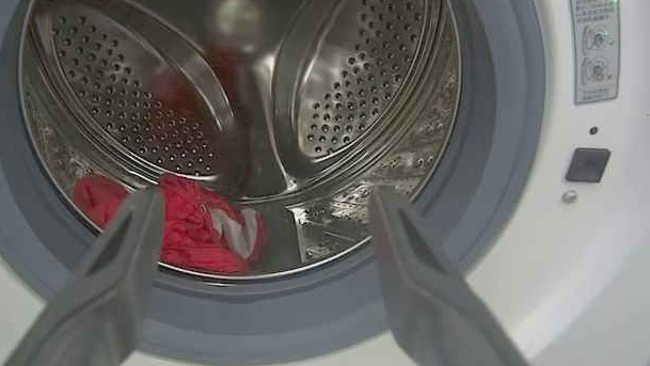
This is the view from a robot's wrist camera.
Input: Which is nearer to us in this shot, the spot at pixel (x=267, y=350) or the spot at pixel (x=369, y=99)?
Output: The spot at pixel (x=267, y=350).
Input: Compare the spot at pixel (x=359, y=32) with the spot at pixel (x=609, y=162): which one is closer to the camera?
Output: The spot at pixel (x=609, y=162).
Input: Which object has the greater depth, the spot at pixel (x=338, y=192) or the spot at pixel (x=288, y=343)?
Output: The spot at pixel (x=338, y=192).
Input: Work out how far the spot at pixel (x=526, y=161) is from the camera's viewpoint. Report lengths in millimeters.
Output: 334 millimeters.
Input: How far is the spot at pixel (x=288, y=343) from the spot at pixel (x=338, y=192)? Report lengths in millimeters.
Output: 366 millimeters.
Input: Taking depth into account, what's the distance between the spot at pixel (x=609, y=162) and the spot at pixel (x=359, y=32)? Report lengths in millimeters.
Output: 402 millimeters.
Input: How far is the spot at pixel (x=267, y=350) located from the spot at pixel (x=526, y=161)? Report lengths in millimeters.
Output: 217 millimeters.
